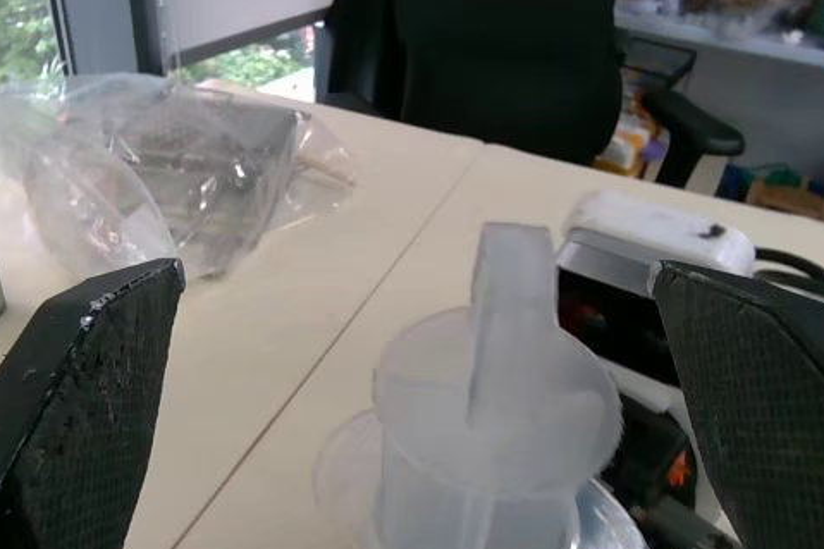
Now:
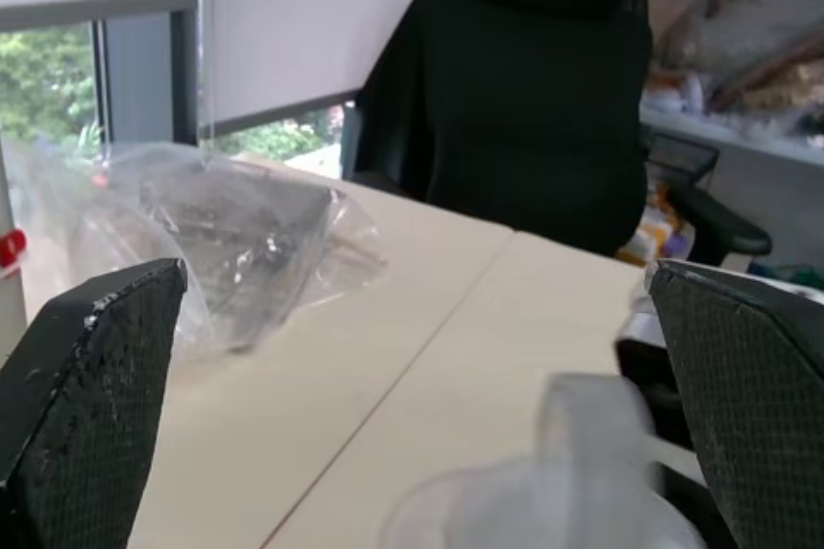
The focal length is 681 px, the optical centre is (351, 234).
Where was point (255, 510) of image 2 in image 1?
[233, 427]
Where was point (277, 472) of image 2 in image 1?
[253, 390]
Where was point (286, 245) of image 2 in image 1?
[252, 170]
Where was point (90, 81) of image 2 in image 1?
[50, 15]
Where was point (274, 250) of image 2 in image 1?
[242, 176]
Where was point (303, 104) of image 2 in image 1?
[272, 26]
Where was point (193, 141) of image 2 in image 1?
[159, 72]
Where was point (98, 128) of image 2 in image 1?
[60, 63]
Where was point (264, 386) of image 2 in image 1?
[237, 310]
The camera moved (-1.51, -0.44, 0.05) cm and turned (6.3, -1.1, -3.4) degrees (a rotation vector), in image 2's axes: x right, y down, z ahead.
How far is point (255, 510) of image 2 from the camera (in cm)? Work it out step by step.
Match in image 1: (233, 427)
Lens distortion: small
Corrected for the turn = (233, 427) rotated by (-6.3, 1.1, 3.4) degrees = (228, 503)
Parallax in x = 228 - 255 = -27 px
Pixels from centre = 228 - 351 = -123 px
Depth = (focal length · move right - pixels from centre · move ahead) / parallax = (681 · (-1.51) - (-123) · 0.05) / (-27) = (-1028.31 - (-6.15)) / (-27) = -1022.16 / (-27) = 37.9 cm
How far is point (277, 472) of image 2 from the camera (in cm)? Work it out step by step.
Match in image 1: (253, 390)
Lens distortion: small
Corrected for the turn = (253, 390) rotated by (-6.3, 1.1, 3.4) degrees = (252, 465)
Parallax in x = 252 - 277 = -25 px
Pixels from centre = 252 - 351 = -99 px
Depth = (focal length · move right - pixels from centre · move ahead) / parallax = (681 · (-1.51) - (-99) · 0.05) / (-25) = (-1028.31 - (-4.95)) / (-25) = -1023.36 / (-25) = 40.9 cm
